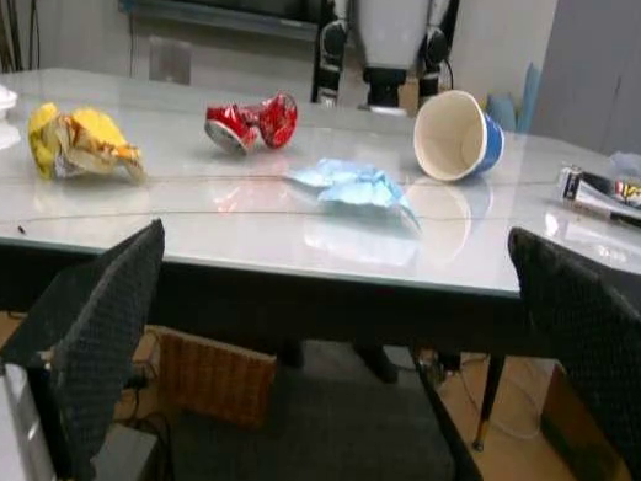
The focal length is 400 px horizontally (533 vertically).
Operator: What's the distance between the can @ (252, 126) and the spot at pixel (201, 171), in cm?
Robot: My estimate is 8.3 centimeters.
Operator: What's the distance between the spot at pixel (613, 182) and the spot at pixel (624, 74), in cm?
Robot: My estimate is 127.7 centimeters.
Operator: What's the distance between the spot at pixel (258, 439) and the spot at pixel (188, 230), in cm?
Robot: My estimate is 88.2 centimeters.
Operator: What's the distance between the spot at pixel (192, 14) and the spot at pixel (26, 190), in cm?
Robot: My estimate is 218.6 centimeters.
Operator: The spot at pixel (192, 14): how much farther than the can @ (252, 126), in cm?
Robot: Estimated 175.0 centimeters.
Operator: From where this photo was taken, how far away is the spot at pixel (624, 74), in cm?
Robot: 142.5 centimeters, roughly.
